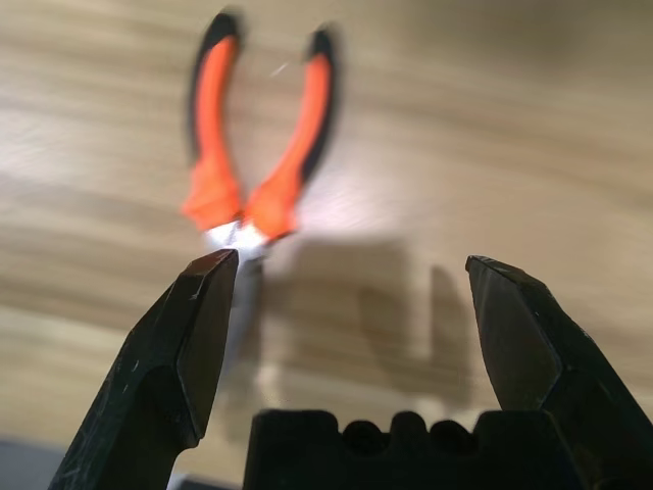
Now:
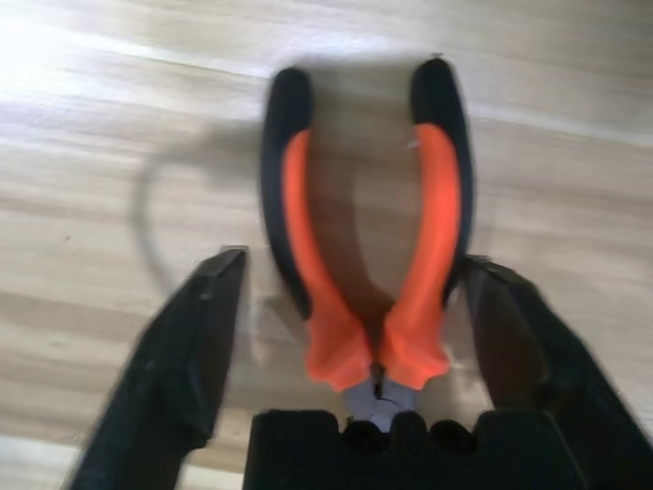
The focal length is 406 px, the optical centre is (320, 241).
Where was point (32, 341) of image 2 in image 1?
out of view
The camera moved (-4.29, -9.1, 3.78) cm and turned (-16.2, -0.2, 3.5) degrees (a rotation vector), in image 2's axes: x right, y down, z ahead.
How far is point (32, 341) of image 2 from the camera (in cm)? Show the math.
Match in image 1: out of view, so can't triangulate
Depth ≈ 13.3 cm
